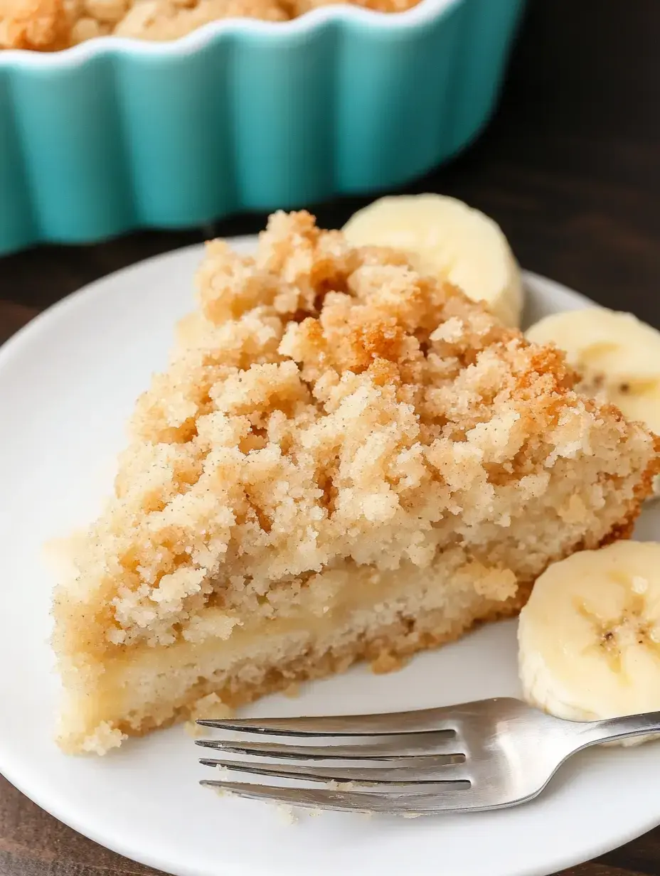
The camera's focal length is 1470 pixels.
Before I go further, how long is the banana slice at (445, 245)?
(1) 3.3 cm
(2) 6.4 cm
(1) 3.3 cm
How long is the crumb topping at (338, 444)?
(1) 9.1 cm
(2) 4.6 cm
(1) 9.1 cm
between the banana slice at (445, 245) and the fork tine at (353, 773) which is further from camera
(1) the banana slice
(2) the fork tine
(1) the banana slice
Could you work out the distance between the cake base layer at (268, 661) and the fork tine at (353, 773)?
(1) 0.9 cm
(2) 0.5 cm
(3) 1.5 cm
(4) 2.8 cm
(4) 2.8 cm
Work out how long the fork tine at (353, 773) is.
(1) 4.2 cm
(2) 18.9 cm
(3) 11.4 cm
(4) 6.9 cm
(1) 4.2 cm
